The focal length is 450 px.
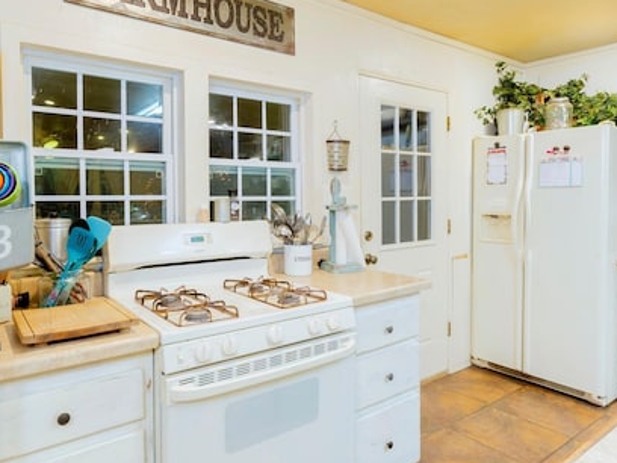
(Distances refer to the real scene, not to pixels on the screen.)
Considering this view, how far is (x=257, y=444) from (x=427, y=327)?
1.95 meters

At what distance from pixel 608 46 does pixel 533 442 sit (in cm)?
279

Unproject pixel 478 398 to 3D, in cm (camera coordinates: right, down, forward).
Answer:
(106, 105, 303)

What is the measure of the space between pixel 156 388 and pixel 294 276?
102 centimetres

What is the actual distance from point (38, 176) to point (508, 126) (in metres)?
2.97

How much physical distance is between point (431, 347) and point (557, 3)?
88.4 inches

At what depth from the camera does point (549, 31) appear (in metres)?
3.10

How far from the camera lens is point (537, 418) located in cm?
281

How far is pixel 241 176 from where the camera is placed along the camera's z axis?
7.45 feet

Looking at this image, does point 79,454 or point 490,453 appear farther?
point 490,453

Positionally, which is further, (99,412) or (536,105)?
(536,105)

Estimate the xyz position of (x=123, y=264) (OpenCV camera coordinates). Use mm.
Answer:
(-711, 123, 1651)

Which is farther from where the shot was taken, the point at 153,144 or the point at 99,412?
the point at 153,144

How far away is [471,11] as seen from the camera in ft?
8.96

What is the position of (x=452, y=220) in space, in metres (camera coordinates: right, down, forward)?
(1.02, -0.09, 3.35)

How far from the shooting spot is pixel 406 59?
293 cm

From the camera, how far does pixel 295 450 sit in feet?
5.21

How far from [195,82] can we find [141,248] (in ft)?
2.62

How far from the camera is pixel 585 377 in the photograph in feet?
9.84

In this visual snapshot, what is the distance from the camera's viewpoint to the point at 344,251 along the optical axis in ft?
7.67

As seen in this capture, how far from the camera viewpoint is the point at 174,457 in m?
1.30

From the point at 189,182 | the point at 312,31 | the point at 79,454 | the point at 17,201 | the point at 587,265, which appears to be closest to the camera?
the point at 17,201

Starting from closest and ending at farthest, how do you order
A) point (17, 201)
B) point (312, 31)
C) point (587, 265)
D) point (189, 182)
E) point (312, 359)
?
point (17, 201) < point (312, 359) < point (189, 182) < point (312, 31) < point (587, 265)
